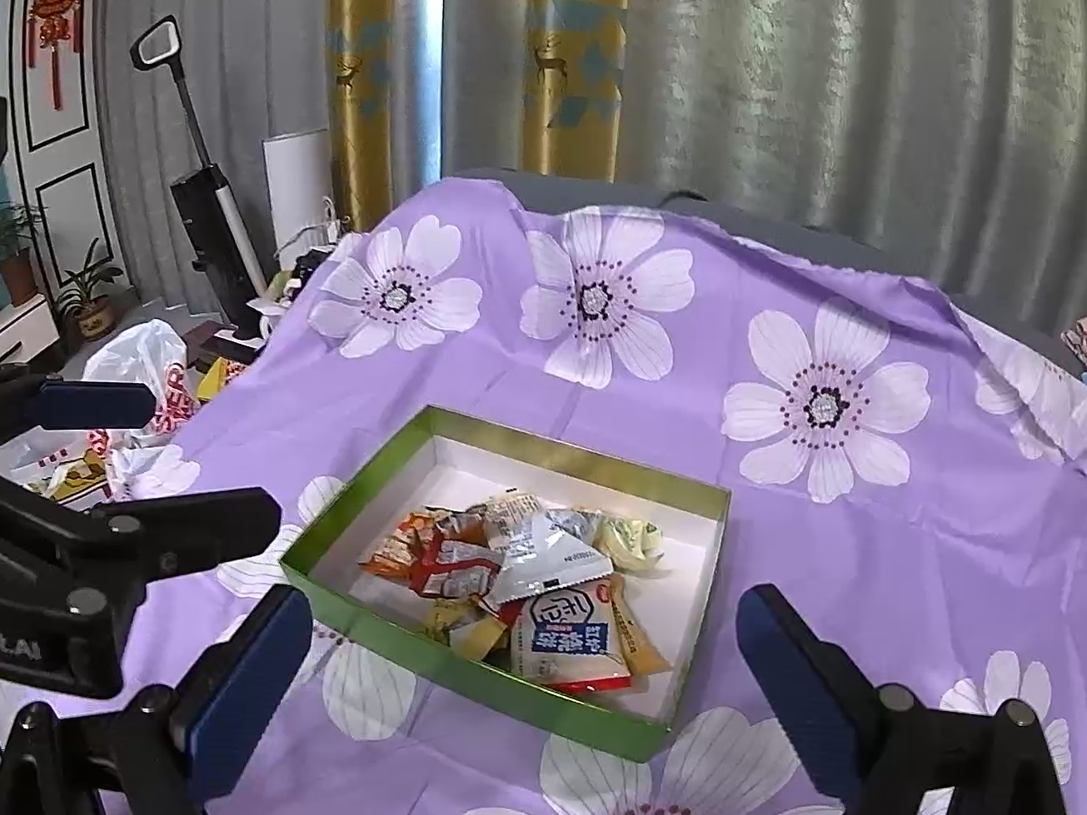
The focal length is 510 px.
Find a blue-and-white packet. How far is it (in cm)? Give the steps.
Pixel: (568, 637)
Edges: (510, 652), (619, 633)
Apparent span = sqrt((619 - 510)^2 + (652 - 633)^2) = 111 px
Actual span ≈ 6.8 cm
Distance from the camera = focal length * actual span / apparent span = 510 * 6.8 / 111 = 31.2 cm
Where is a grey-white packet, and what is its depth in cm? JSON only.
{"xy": [547, 554], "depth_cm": 31.7}
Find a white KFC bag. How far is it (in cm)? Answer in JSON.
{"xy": [148, 355], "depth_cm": 68.6}
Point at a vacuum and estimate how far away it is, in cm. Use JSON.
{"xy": [211, 183], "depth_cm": 102.2}
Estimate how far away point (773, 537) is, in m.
0.415
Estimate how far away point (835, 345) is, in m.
0.482
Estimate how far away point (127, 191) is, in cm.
145.6
